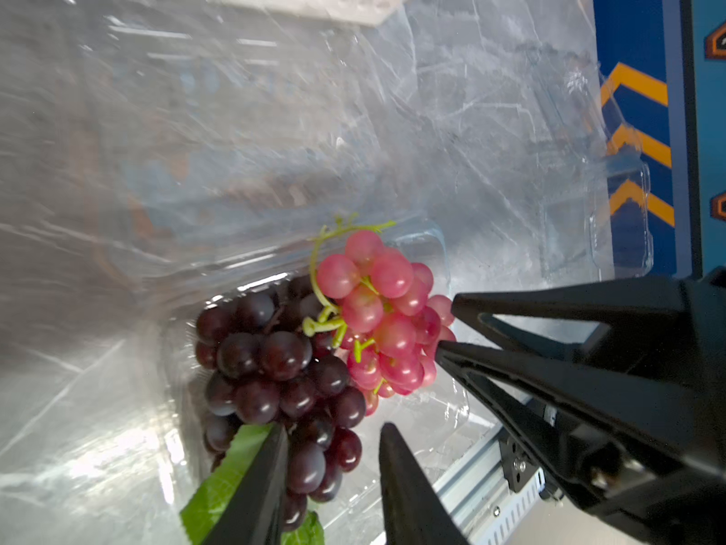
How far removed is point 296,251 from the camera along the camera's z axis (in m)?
0.194

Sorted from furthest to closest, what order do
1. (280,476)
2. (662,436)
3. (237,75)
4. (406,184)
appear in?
(406,184), (237,75), (662,436), (280,476)

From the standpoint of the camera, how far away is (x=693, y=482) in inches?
3.77

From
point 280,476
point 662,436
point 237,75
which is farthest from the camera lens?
point 237,75

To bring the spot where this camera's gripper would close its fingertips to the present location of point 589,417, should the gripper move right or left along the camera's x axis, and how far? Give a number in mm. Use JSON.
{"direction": "right", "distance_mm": 86}

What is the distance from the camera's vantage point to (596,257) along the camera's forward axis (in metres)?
0.459

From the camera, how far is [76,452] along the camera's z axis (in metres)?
0.131

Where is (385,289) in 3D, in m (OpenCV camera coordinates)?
(0.009, 0.007, 0.135)

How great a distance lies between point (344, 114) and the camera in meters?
0.211

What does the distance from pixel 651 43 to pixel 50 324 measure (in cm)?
71.1

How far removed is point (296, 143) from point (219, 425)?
0.511ft

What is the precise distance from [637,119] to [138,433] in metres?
0.686

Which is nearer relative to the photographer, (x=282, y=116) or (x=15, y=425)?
(x=15, y=425)

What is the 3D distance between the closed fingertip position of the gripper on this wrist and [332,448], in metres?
0.056

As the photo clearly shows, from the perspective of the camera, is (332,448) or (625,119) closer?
(332,448)

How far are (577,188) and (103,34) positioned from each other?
0.490 m

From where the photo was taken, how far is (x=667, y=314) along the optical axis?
124 mm

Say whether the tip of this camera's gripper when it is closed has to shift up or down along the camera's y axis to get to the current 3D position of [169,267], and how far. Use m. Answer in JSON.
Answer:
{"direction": "up", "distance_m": 0.052}

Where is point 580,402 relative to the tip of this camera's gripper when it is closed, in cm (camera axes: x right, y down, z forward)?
(8.1, -0.9, 1.4)

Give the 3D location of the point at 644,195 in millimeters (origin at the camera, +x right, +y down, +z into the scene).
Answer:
(424, -110, 505)

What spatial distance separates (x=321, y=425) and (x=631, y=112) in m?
0.620

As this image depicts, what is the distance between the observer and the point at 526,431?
0.137 metres

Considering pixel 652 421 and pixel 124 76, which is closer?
pixel 652 421

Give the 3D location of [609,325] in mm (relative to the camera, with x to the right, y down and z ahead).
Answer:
(101, 20, 137)

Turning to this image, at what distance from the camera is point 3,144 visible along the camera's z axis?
0.372ft

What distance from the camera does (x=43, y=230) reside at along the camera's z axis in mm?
122

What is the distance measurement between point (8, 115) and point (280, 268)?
13.5 centimetres
